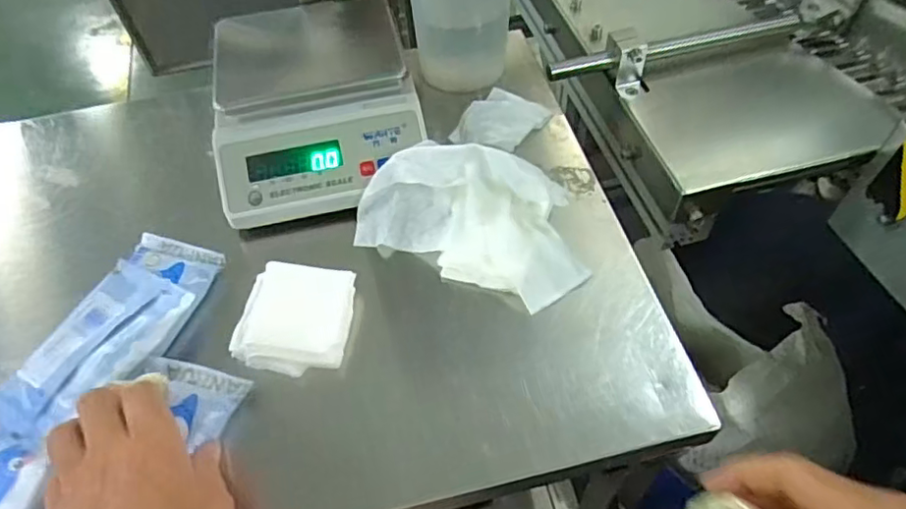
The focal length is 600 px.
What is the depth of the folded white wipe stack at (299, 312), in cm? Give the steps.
Edges: (235, 326), (351, 326)
True size ≈ 9.2 cm
Size in the image = 351 − 235 = 116 px
Distance = focal length × true size / size in the image = 600 × 9.2 / 116 = 47.6 cm
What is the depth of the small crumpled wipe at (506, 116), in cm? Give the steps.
Edges: (459, 118), (550, 118)
True size ≈ 9.2 cm
Size in the image = 550 − 459 = 91 px
Distance = focal length × true size / size in the image = 600 × 9.2 / 91 = 60.7 cm
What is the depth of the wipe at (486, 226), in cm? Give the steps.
Edges: (366, 186), (591, 274)
True size ≈ 20.3 cm
Size in the image = √((591 − 366)² + (274 − 186)²) = 242 px
Distance = focal length × true size / size in the image = 600 × 20.3 / 242 = 50.3 cm
